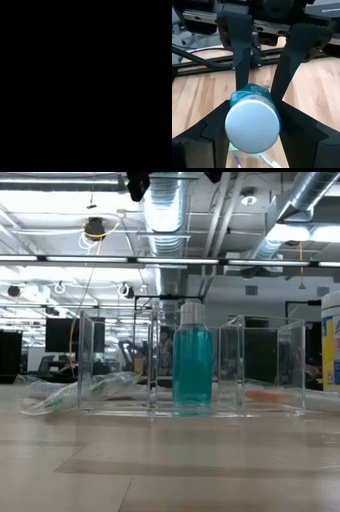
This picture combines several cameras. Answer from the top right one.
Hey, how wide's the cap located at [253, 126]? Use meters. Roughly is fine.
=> 0.02 m
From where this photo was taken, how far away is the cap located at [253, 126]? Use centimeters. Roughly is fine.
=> 7 cm
